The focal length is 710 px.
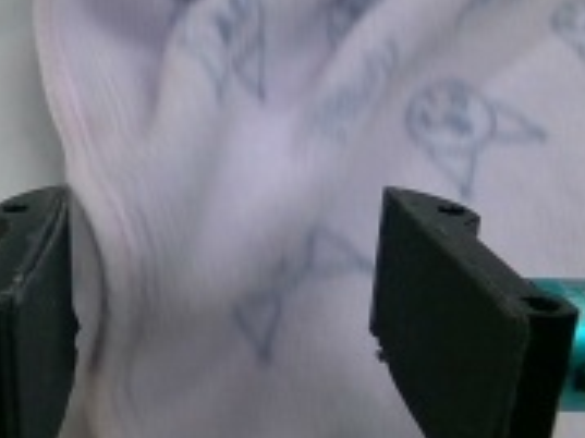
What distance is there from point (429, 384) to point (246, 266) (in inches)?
1.21

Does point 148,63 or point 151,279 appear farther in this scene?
point 148,63

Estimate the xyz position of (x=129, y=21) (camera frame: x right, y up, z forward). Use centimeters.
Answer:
(-3.0, 3.6, 12.6)

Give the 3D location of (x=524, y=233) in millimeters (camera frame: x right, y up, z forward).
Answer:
(44, -3, 150)

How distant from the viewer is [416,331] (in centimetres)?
9.2

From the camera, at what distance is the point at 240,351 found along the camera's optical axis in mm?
99

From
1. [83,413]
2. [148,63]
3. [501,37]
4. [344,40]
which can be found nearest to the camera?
[83,413]

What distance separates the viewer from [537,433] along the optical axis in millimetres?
76

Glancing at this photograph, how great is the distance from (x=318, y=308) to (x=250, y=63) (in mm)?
46

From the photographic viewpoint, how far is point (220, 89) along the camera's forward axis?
11.7cm

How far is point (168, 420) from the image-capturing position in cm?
9.2

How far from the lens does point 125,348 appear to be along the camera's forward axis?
9.4cm

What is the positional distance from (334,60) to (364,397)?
66mm

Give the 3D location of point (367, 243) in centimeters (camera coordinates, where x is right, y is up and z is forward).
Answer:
(1.2, -0.4, 12.1)

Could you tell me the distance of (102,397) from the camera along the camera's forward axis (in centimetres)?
9.1

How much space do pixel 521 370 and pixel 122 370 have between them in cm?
4.8

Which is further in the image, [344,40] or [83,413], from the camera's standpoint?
[344,40]

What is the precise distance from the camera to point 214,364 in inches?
3.84

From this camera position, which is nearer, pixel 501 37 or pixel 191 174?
pixel 191 174

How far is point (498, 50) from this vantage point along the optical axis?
0.172 meters

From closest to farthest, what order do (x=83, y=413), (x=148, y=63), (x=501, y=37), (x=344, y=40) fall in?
(x=83, y=413) < (x=148, y=63) < (x=344, y=40) < (x=501, y=37)

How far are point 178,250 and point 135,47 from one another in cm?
4.4

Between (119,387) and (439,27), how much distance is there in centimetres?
10.6
